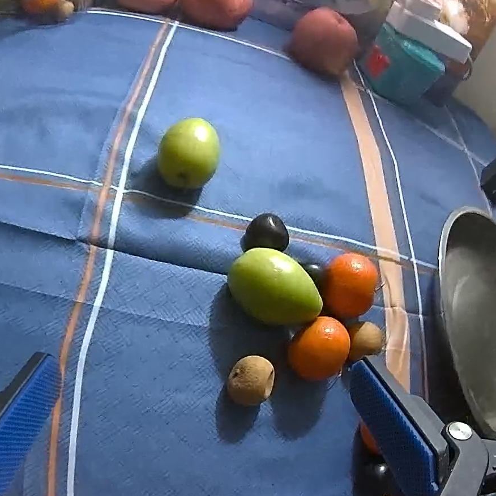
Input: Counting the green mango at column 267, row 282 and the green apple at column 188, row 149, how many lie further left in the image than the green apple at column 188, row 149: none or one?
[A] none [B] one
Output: [A] none
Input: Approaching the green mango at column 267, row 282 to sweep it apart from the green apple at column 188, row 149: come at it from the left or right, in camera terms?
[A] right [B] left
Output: [B] left
